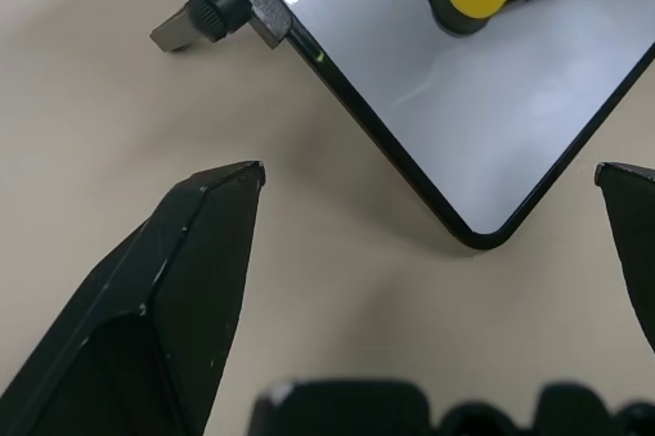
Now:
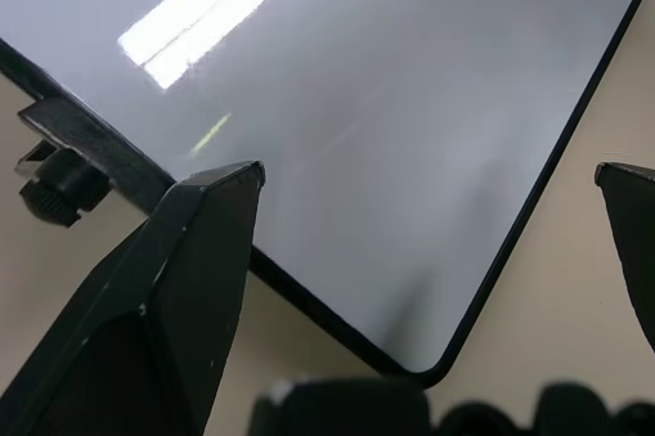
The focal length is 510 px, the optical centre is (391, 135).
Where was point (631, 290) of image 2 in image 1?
on the gripper
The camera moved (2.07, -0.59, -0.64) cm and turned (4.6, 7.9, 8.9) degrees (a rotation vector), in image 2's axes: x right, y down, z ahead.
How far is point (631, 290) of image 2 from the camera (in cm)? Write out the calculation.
Match in image 1: it moves with the camera, so can't triangulate
Depth by eye ≈ 9.2 cm
